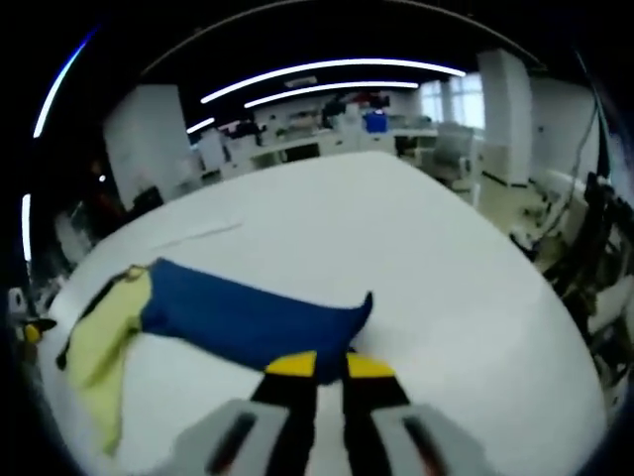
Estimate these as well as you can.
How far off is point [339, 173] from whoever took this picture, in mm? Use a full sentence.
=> In this image, the depth of point [339, 173] is roughly 596 mm.
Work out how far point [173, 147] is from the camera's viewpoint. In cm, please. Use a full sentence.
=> Point [173, 147] lies at roughly 216.7 cm from the camera.
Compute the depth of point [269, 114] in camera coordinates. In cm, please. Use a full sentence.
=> In camera coordinates, point [269, 114] has a depth of 481.1 cm.
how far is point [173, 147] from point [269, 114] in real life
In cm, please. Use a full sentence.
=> The distance from point [269, 114] to point [173, 147] is 365.7 cm.
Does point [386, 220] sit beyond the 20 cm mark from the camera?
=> yes
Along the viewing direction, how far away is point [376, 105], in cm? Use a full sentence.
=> Looking through the camera, point [376, 105] is about 398.5 cm away.
